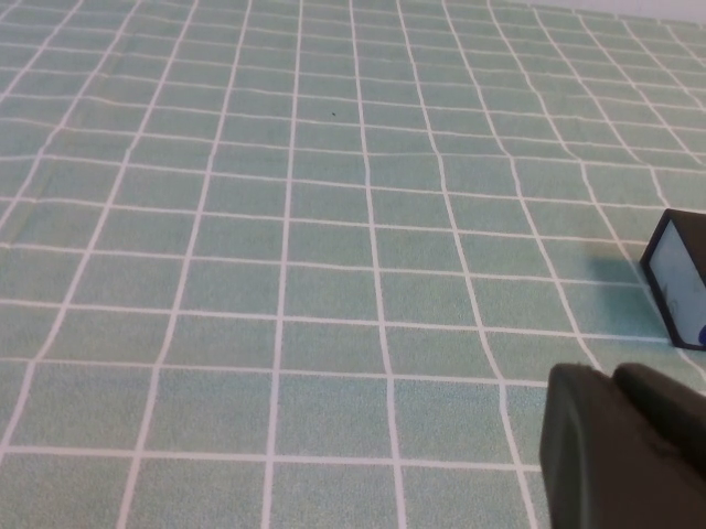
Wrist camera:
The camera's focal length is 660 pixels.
Seen from the camera, the spot at 555,212 lies at a depth of 411 mm.
From the viewpoint of this photo, the case at 678,281 is 333 mm away.
The spot at 479,263 lies at roughly 363 mm from the camera.
The range from the camera to the spot at 150,388 is 276 mm.
